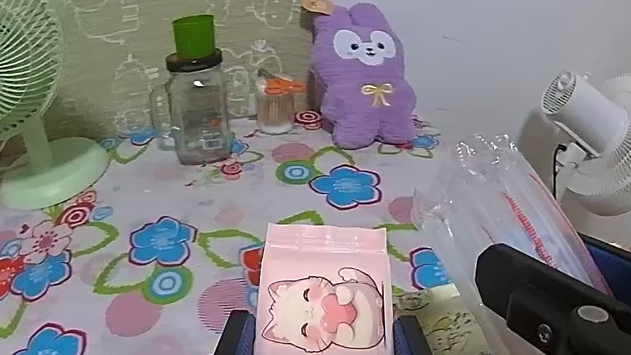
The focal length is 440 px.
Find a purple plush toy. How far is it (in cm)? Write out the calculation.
Pixel: (357, 53)
Edge pixels: (321, 84), (403, 68)
Span in pixels = sqrt((403 - 321)^2 + (84 - 68)^2) = 84 px
Actual span ≈ 11.8 cm
Depth = focal length * actual span / span in pixels = 440 * 11.8 / 84 = 61.8 cm
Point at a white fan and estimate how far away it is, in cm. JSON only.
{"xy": [625, 126], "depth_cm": 64.0}
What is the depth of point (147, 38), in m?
0.576
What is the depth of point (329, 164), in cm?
55.8
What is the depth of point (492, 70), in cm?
74.8
